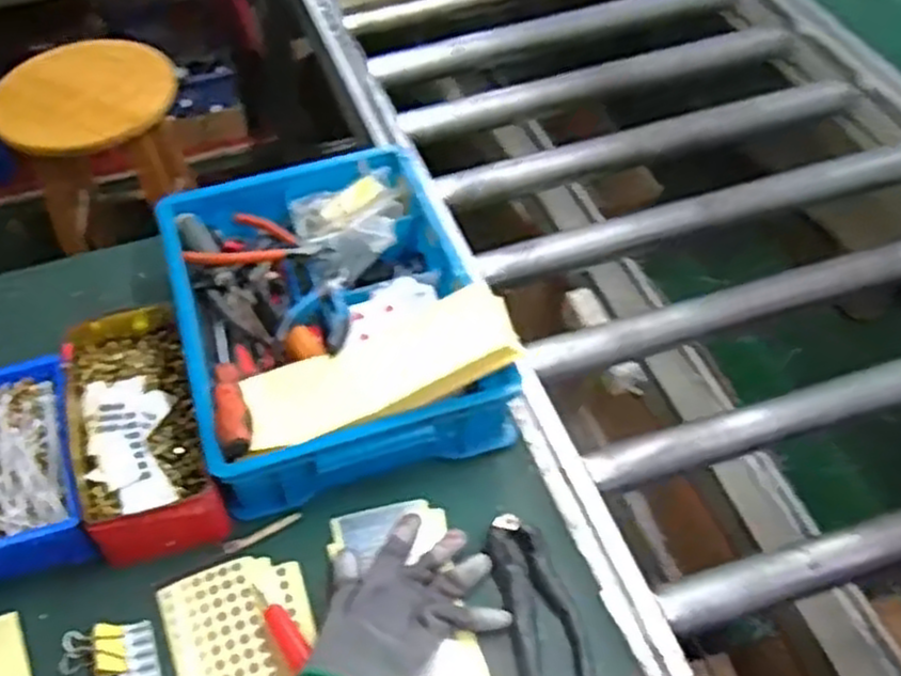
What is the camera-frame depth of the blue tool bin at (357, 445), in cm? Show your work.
Edge pixels: (291, 166), (381, 474)
True span parallel to the image plane ~ 32.1 cm
Span in the image = sqrt((381 - 291)**2 + (474 - 166)**2) = 321 px
Focal length ~ 810 px
Depth = focal length * true span / span in the image = 810 * 32.1 / 321 = 81.0 cm
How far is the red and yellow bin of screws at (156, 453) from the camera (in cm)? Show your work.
Edge pixels: (99, 317), (168, 555)
True span parallel to the image plane ~ 23.2 cm
Span in the image = sqrt((168 - 99)**2 + (555 - 317)**2) = 248 px
Depth = focal length * true span / span in the image = 810 * 23.2 / 248 = 75.8 cm
